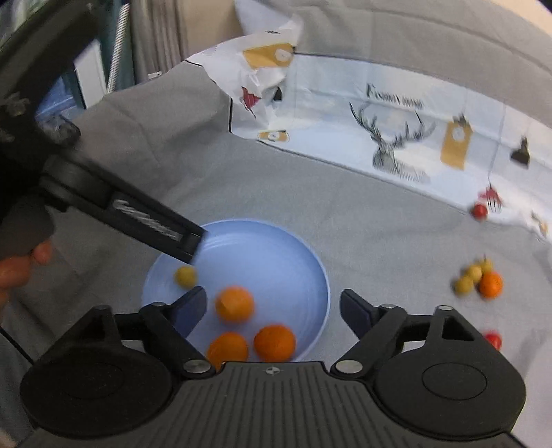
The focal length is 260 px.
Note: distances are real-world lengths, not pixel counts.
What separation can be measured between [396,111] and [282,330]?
19.08 inches

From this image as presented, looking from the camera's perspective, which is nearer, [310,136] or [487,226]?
[487,226]

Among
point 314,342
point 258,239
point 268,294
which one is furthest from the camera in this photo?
point 258,239

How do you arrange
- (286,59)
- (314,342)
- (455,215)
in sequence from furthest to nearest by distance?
1. (286,59)
2. (455,215)
3. (314,342)

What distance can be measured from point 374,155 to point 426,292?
0.303m

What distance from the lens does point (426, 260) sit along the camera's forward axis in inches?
11.96

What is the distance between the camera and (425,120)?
1.431ft

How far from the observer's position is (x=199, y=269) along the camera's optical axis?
11.40 inches

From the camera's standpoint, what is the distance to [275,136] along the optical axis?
50.8 centimetres

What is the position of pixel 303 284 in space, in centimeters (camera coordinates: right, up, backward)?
(3.1, -5.7, -27.5)

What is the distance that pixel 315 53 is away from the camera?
459 mm

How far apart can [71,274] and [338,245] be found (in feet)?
1.118

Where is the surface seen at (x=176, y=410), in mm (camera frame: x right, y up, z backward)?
(-20, -36, -40)

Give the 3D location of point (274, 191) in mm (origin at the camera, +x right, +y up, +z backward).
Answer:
(1, 61, -398)

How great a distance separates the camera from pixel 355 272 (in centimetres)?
29.7

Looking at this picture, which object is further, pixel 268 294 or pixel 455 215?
pixel 455 215

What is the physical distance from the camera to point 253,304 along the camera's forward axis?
0.832 feet

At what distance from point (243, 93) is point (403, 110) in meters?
0.336

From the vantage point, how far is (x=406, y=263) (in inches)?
11.88

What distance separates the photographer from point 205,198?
38.5 cm

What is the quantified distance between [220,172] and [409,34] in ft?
1.560

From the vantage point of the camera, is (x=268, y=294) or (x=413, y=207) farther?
(x=413, y=207)

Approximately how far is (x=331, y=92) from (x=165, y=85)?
34.6 centimetres
